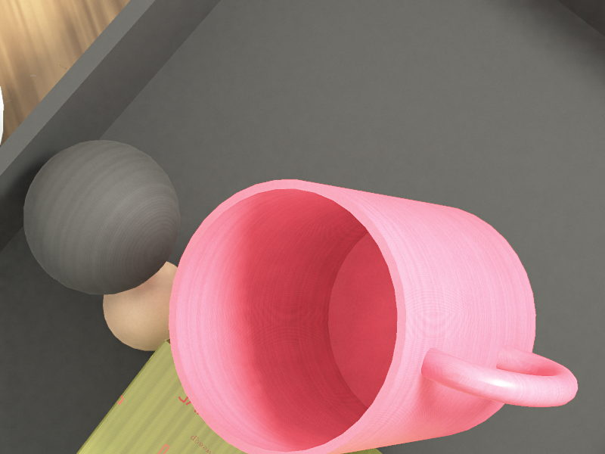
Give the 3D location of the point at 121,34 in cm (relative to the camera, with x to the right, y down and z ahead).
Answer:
(-7.3, -7.8, 52.7)

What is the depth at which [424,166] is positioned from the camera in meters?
0.591

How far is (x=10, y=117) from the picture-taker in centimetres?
59.8

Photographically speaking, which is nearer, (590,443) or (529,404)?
(529,404)

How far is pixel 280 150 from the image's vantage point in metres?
0.592

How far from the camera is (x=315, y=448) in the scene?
1.346ft

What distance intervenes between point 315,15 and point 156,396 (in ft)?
0.681

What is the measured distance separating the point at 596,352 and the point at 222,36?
22.2cm

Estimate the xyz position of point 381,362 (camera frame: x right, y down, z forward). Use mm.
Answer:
(31, 54, 515)

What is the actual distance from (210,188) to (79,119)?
2.79 inches

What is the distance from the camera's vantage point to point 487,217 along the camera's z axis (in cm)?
58.6

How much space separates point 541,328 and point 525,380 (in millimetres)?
178

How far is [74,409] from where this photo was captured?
0.572 m

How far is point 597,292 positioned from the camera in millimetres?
580

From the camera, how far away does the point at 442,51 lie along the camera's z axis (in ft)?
1.969

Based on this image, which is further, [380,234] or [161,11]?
[161,11]

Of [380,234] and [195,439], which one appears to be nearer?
[380,234]
